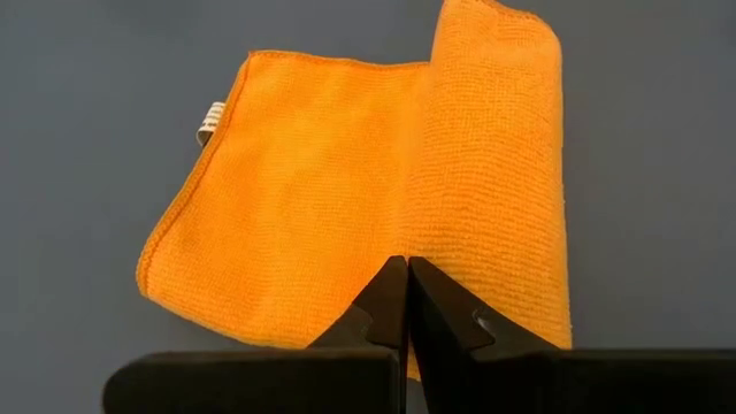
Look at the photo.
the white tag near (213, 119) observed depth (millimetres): 192
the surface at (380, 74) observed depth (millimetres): 195
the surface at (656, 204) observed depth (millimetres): 143
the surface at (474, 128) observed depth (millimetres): 142
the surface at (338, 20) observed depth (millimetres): 240
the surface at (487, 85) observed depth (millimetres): 150
